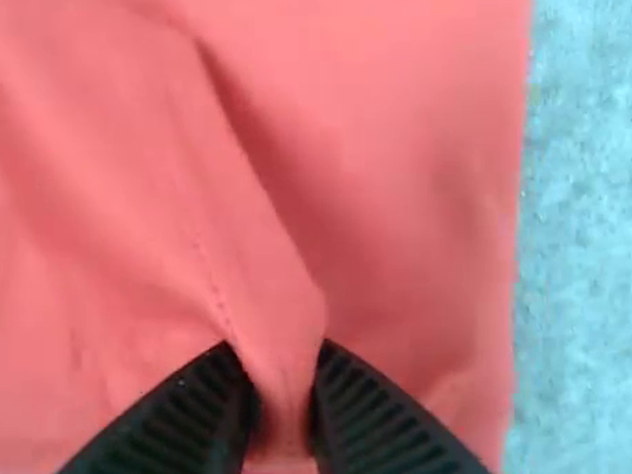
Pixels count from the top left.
How big is the depth gap between point (585, 186) and point (516, 39)? Use a full sentence. Answer: In this image, point (585, 186) is behind point (516, 39) by roughly 3.4 cm.
Checking: how far is point (71, 283) from point (14, 463)? Use a full sentence. Answer: Going straight from point (71, 283) to point (14, 463) covers 4.7 cm.
What is the distance between the camera and point (133, 453)? Use a full sentence. Answer: The distance between the lens and point (133, 453) is 9.1 cm.
Report the point-to-point distance between point (133, 453) and point (401, 125). Use a full sentence. Answer: The actual distance between point (133, 453) and point (401, 125) is close to 10.7 cm.
Is the distance from the camera to point (534, 215) greater than the distance to point (401, 125)? Answer yes or no. Answer: yes
